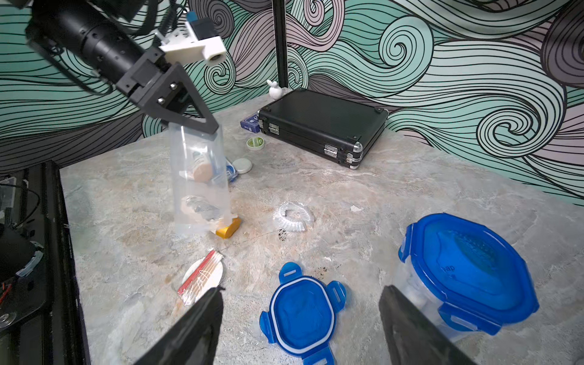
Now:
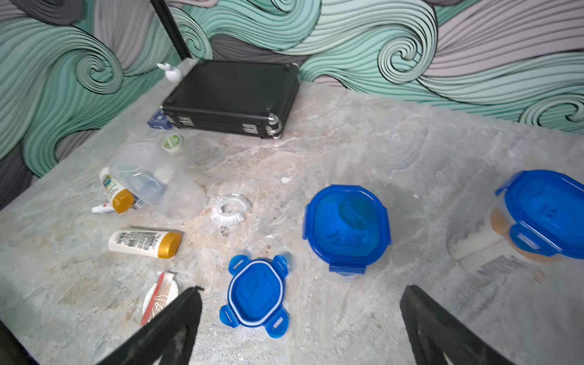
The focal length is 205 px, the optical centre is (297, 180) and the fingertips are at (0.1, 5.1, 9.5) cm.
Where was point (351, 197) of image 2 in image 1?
[470, 233]
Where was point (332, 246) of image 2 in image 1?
[447, 280]
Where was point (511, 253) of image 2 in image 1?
out of view
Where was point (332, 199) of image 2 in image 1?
[444, 229]
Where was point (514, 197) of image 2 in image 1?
out of view
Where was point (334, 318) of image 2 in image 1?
out of view
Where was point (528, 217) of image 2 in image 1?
out of view
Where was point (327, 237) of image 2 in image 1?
[439, 267]
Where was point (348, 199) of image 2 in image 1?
[465, 235]
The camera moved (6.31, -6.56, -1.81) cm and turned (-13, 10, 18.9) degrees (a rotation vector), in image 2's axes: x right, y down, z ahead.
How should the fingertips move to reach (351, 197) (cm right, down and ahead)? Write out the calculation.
In image 1: (470, 233)
Lens distortion: small
With the camera's turn undone = (470, 233) rotated by (13, -10, -18.9) degrees = (416, 137)
Disparity in x = 416 - 351 = 65 px
Pixels from centre = 416 - 297 = 119 px
Depth = (focal length * move right - pixels from centre * move ahead) / disparity = (205 * 6.31 - 119 * (-1.81)) / 65 = (1293.55 - (-215.39)) / 65 = 1508.94 / 65 = 23.2 cm
Right of the camera = (x - centre x) * depth / focal length = (351 - 297) * 23.2 / 205 = 6.1 cm
Down from the camera = (y - centre y) * depth / focal length = (197 - 180) * 23.2 / 205 = 1.9 cm
From the fingertips = (right, down, depth) - fingertips = (6.1, 1.9, 23.2) - (0.1, 5.1, 9.5) = (6.0, -3.2, 13.7) cm
Would the fingertips close on that exact spot? no
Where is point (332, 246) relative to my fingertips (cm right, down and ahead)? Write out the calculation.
In image 1: (447, 280)
Lens distortion: small
With the camera's turn undone = (447, 280) rotated by (13, -10, -18.9) degrees = (405, 182)
Disparity in x = 405 - 332 = 73 px
Pixels from centre = 405 - 297 = 108 px
Depth = (focal length * move right - pixels from centre * move ahead) / disparity = (205 * 6.31 - 108 * (-1.81)) / 73 = (1293.55 - (-195.48)) / 73 = 1489.03 / 73 = 20.4 cm
Right of the camera ≈ 3.5 cm
Down from the camera ≈ 6.1 cm
From the fingertips = (right, down, depth) - fingertips = (3.5, 6.1, 20.4) - (0.1, 5.1, 9.5) = (3.4, 1.0, 10.9) cm
Would the fingertips close on that exact spot? no
